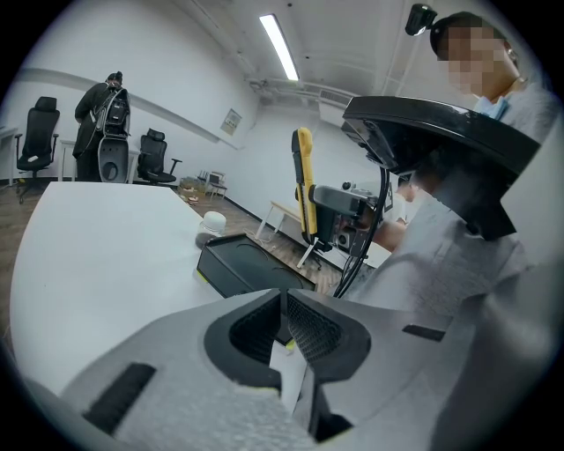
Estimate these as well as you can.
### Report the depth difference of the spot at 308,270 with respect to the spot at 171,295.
The spot at 308,270 is 6.0 ft farther back.

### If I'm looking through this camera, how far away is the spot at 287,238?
Maybe 9.3 ft.

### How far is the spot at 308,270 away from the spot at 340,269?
Best guess: 3.0 ft.

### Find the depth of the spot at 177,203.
Somewhere near 1.6 ft.

